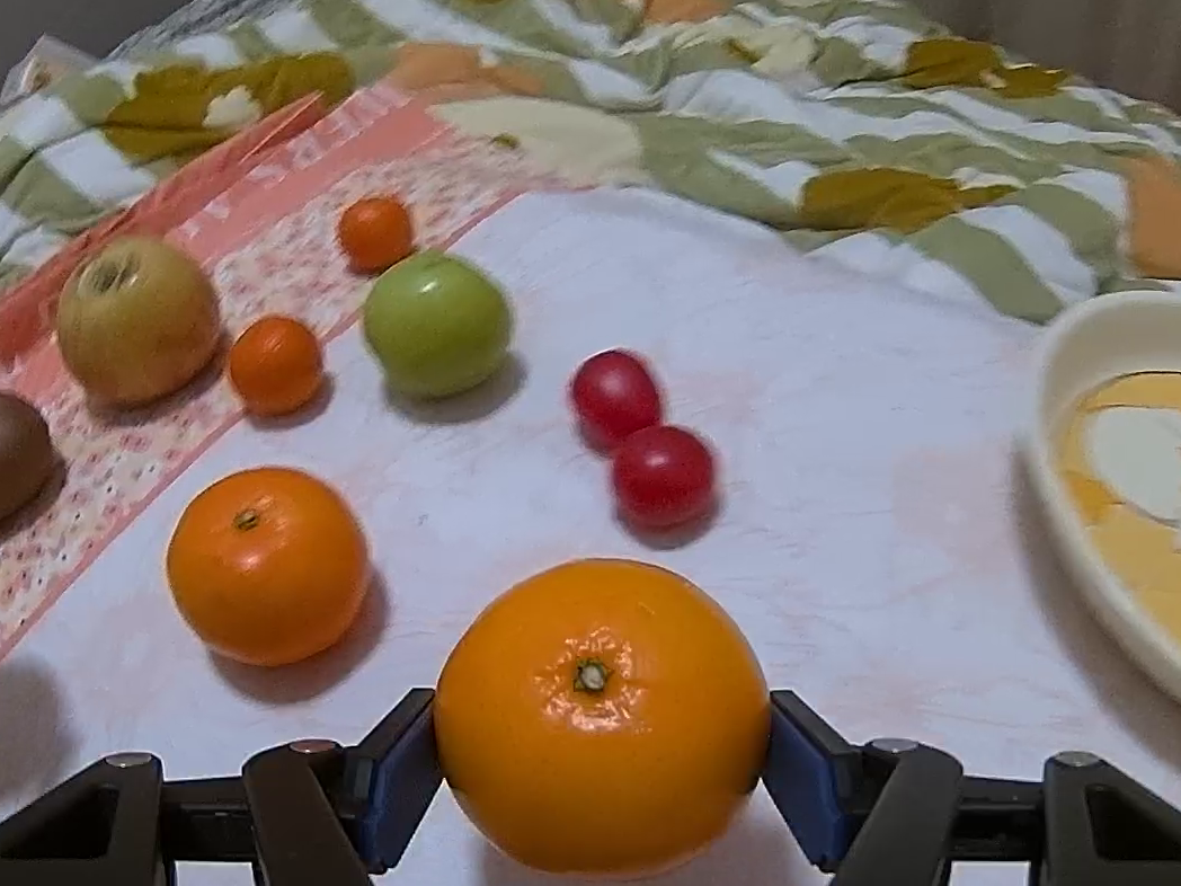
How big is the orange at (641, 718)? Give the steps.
True span ≈ 5.1 cm
Opposite edges: (433, 718), (770, 718)
Apparent span = 770 - 433 = 337 px
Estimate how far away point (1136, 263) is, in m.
0.647
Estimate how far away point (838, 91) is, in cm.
93.4
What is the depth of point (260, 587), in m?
0.204
